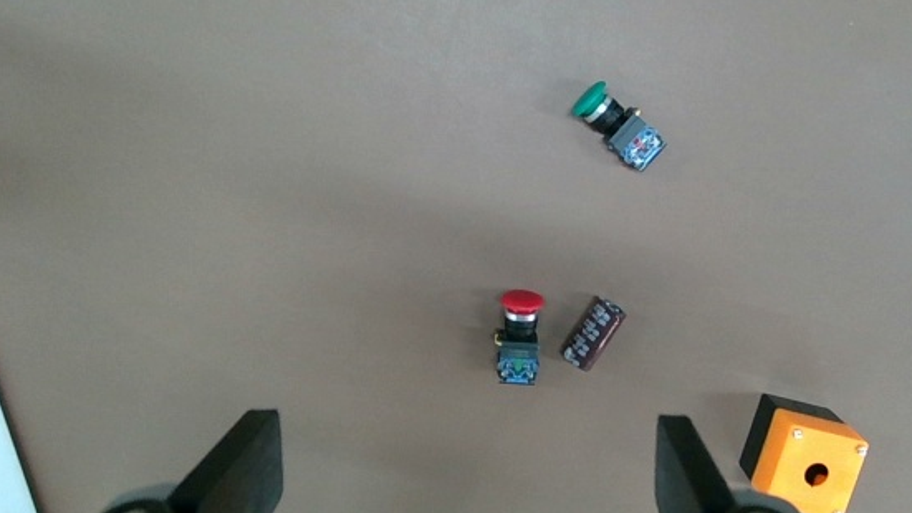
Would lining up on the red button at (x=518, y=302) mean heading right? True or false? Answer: True
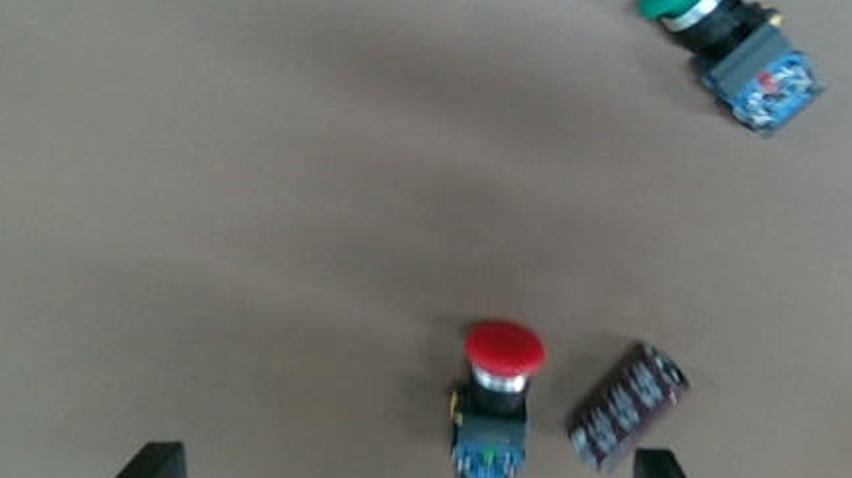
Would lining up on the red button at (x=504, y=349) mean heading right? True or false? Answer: True
